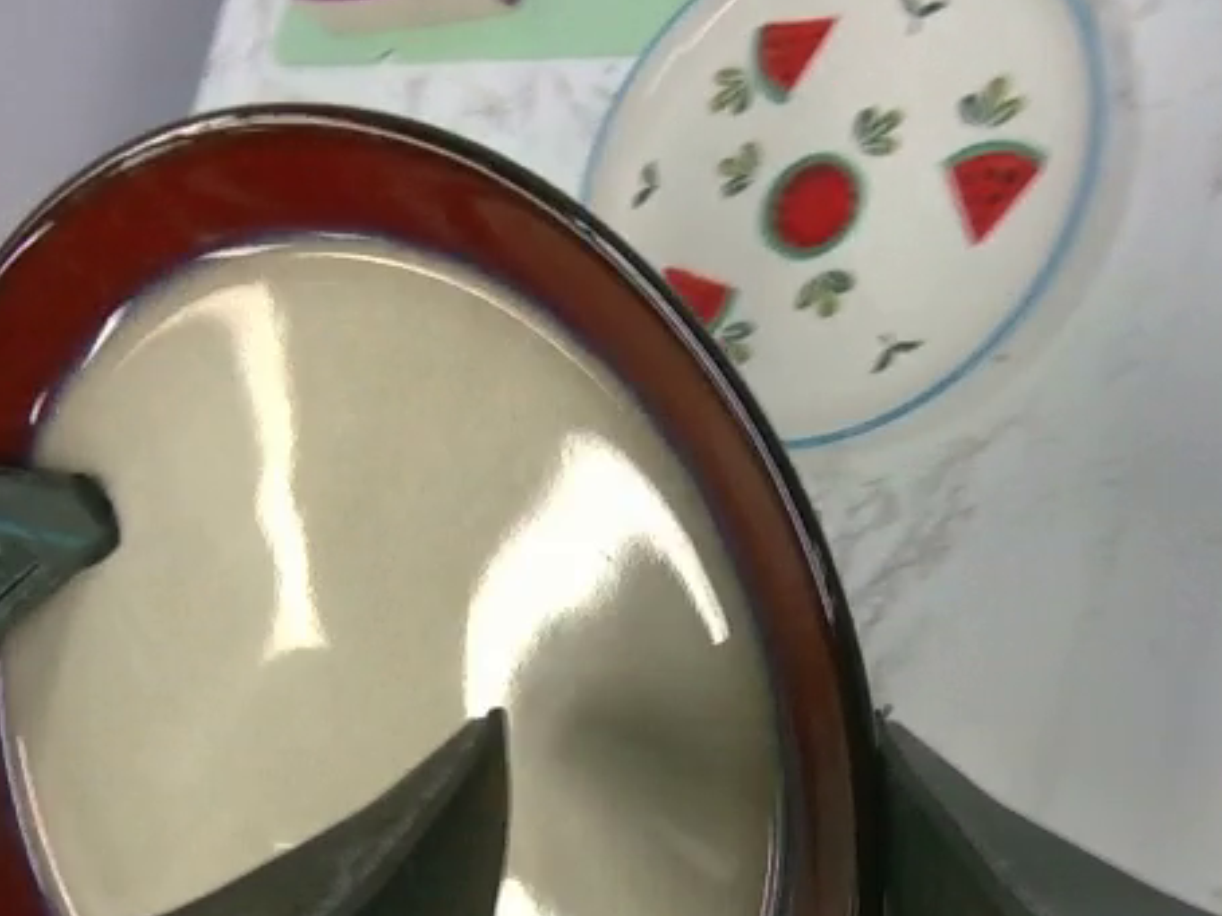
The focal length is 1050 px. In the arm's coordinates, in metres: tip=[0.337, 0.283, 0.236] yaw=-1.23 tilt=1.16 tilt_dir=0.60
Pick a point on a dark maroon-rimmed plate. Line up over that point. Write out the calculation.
Dark maroon-rimmed plate: pixel (224, 181)
Spot straight below the gripper: (695, 746)
Error right in the image ≈ -0.060 m
Error up in the image ≈ 0.089 m
Image right, in the arm's axes = (cos(yaw), sin(yaw)) = (cos(-1.23), sin(-1.23)) = (0.334, -0.942)
Image up, in the arm's axes = (-sin(yaw), cos(yaw)) = (0.942, 0.334)
Move = error right * image right + error up * image up = -0.060 * (0.334, -0.942) + 0.089 * (0.942, 0.334) = (0.064, 0.086) m
Goal = tip + move = (0.337, 0.283) + (0.064, 0.086) = (0.401, 0.369) m
Length of the move = sqrt(0.064^2 + 0.086^2) = 0.107 m
Already lined up (within 0.02 m)? 0.107 >= 0.02, so no
